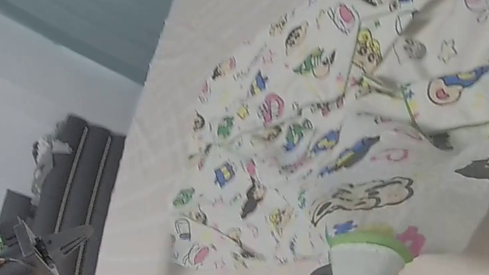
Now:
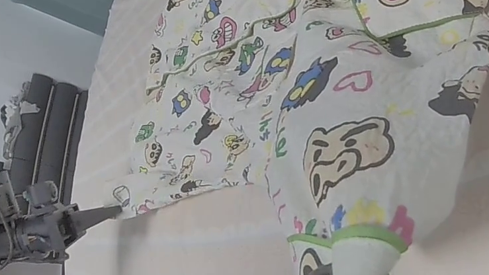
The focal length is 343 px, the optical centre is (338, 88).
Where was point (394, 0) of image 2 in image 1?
[444, 100]
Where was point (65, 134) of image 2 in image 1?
[95, 177]
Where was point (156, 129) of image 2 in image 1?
[196, 195]
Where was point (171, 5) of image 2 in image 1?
[216, 74]
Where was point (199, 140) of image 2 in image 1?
[245, 214]
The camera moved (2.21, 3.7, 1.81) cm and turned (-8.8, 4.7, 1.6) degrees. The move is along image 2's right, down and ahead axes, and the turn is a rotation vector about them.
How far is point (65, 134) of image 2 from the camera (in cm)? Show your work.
Same point in image 1: (95, 177)
Lens distortion: too large to triangulate
Estimated depth ≈ 186.6 cm
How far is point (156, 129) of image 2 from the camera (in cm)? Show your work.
Same point in image 1: (196, 195)
Lens distortion: too large to triangulate
Estimated depth ≈ 47.8 cm
